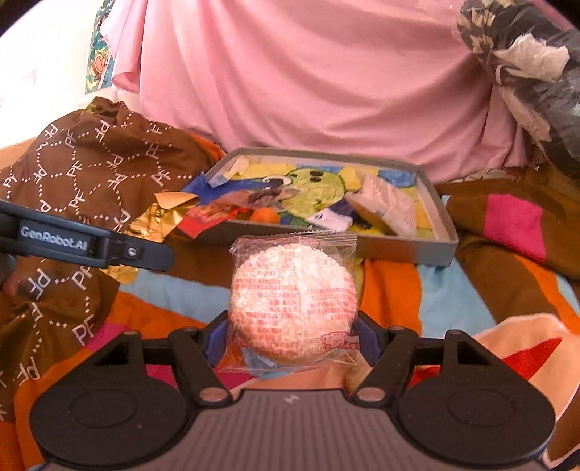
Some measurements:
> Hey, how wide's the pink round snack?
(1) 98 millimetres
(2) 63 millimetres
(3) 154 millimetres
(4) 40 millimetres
2
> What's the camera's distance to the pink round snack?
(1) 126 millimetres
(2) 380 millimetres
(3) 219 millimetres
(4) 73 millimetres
1
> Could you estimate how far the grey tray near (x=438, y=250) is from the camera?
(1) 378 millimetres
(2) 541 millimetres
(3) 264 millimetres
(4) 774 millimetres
3
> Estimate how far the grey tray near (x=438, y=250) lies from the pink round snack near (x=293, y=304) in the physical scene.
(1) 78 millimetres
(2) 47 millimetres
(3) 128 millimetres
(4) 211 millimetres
4
